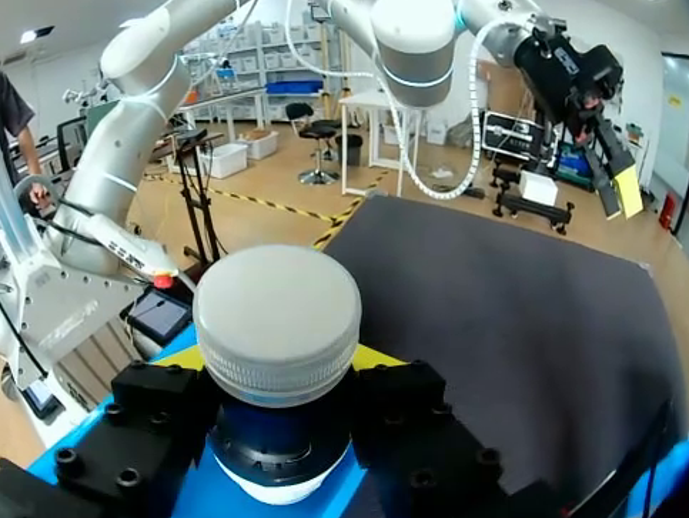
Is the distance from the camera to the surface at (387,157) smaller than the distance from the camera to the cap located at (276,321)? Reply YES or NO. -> NO.
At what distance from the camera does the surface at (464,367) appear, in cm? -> 28.1
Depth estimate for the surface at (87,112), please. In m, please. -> 0.577
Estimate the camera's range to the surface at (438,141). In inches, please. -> 140.9
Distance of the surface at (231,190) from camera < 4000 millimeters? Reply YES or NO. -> YES.
